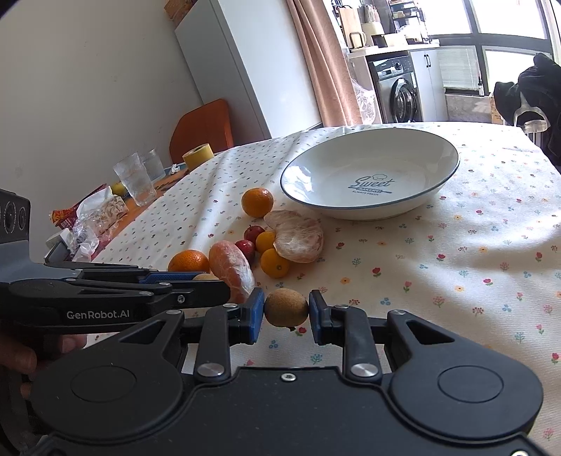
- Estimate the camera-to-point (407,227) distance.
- It's 218 mm away.
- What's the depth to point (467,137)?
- Roughly 325 mm from the viewpoint.
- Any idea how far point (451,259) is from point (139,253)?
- Close to 396 mm.
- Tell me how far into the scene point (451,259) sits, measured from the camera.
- Maybe 173 mm.
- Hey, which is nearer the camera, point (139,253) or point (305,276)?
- The nearer one is point (305,276).
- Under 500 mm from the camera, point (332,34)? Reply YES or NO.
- NO
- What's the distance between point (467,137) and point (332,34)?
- Looks like 1090 mm.
